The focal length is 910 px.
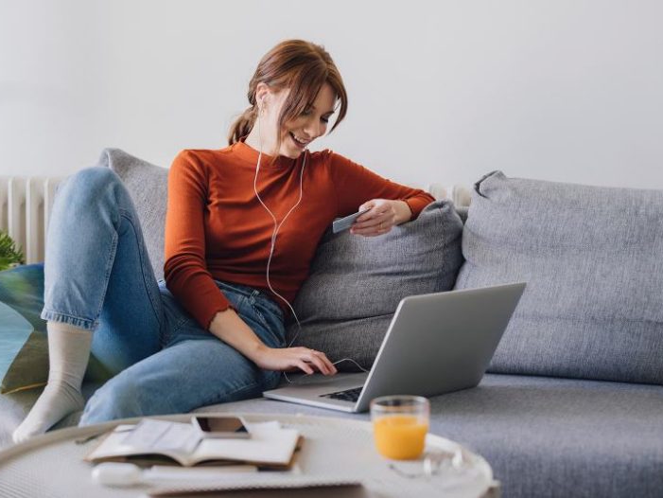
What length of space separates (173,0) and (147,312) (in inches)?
55.1

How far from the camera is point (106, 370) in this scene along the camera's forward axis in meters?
1.72

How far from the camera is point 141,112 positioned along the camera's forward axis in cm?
287

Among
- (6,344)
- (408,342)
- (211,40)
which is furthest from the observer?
(211,40)

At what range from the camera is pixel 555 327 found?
6.11 ft

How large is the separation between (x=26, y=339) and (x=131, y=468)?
0.86 meters

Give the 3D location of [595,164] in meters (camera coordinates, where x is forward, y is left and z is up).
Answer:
(2.34, -0.68, 0.22)

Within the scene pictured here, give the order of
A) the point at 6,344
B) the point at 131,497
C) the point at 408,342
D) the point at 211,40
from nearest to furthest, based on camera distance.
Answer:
the point at 131,497
the point at 408,342
the point at 6,344
the point at 211,40

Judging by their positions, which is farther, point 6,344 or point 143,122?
point 143,122

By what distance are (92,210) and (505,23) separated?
50.4 inches

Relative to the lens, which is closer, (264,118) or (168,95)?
(264,118)

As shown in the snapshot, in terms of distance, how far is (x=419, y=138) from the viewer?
2.52 meters

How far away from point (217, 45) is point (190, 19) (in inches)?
5.0

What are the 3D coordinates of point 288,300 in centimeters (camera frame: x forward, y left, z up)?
(200, 9, -11)

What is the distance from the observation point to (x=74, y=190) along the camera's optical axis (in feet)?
5.50

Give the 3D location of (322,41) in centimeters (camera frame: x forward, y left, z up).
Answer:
(261, 3, 60)

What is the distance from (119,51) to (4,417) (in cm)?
153

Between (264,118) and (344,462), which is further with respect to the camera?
(264,118)

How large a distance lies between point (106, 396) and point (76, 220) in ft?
1.21

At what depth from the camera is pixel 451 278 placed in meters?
2.07

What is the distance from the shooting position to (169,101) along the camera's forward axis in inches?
111

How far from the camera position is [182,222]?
6.23 ft

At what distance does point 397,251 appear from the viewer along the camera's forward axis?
79.7 inches
